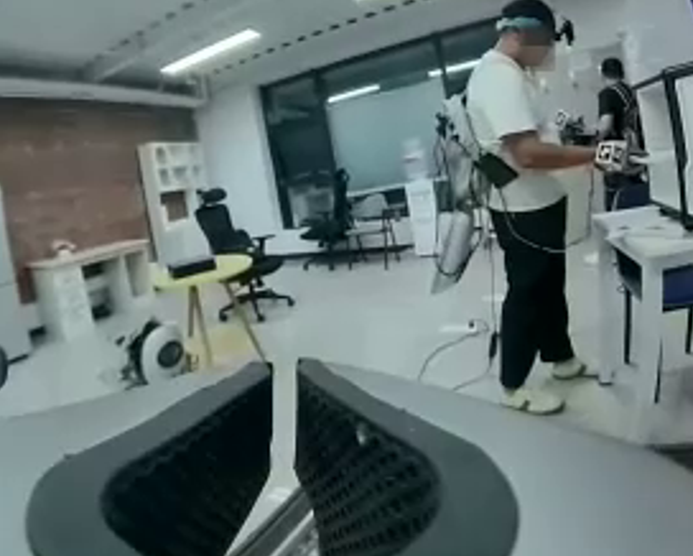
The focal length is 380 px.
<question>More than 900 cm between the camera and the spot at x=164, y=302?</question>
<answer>No</answer>
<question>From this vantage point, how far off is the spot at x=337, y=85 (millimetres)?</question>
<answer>Approximately 4524 mm.</answer>
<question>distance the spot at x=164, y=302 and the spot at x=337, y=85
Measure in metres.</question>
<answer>It's about 3.407 m.</answer>
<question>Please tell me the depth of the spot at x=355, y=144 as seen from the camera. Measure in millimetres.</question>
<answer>It's roughly 4732 mm from the lens.</answer>
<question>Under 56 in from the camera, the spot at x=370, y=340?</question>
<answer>No</answer>
